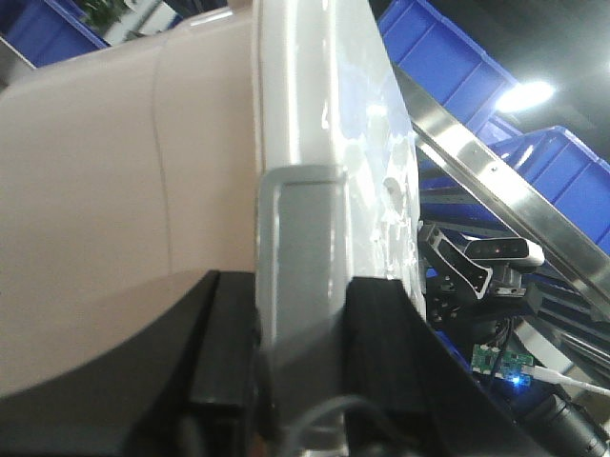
What distance is there between the white bin at (x=95, y=190) and the grey clasp at (x=300, y=220)? Roughly is fine. Answer: About 8 cm
which one is more distant the grey clasp at (x=300, y=220) or the white bin at (x=95, y=190) Answer: The white bin
In three-dimensional space, how far apart are the spot at pixel (x=487, y=420) and the spot at pixel (x=368, y=118)? Roughly is fine. Answer: About 10 cm
Tell me the distance from the viewpoint to the spot at pixel (x=487, y=420). Roughly is fine. Answer: About 7 cm
